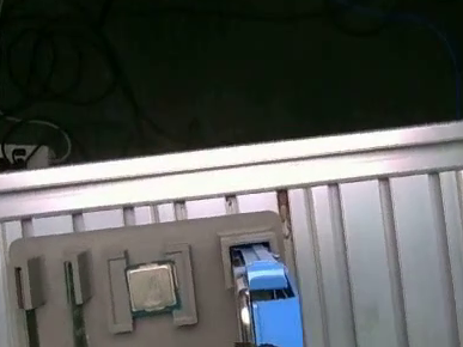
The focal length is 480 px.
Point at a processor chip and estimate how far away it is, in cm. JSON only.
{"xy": [152, 288], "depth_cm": 34.3}
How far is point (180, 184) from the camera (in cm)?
36.7
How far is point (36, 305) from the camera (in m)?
0.338
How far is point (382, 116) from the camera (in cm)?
121.0
